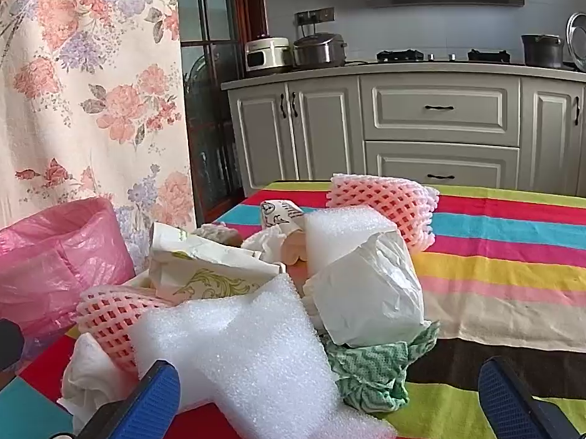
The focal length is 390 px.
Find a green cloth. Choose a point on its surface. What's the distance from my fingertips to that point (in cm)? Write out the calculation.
Where the fingertips would meet: at (332, 366), depth ≈ 12.9 cm
Green cloth: at (371, 376), depth ≈ 20.2 cm
Forward = object depth − fingertip depth = 20.2 − 12.9 = 7.3 cm
Right of the fingertips ≈ 2.2 cm
Down from the fingertips ≈ 2.7 cm
Straight-line distance = √(forward² + right² + down²) = √(7.3² + 2.2² + 2.7²) = 8.1 cm
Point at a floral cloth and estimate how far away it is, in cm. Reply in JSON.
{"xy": [38, 71], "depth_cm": 39.9}
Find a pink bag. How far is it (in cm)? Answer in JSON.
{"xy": [27, 274], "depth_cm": 29.2}
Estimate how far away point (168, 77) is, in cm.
68.2
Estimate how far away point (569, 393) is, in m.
0.200
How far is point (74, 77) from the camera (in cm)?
49.1
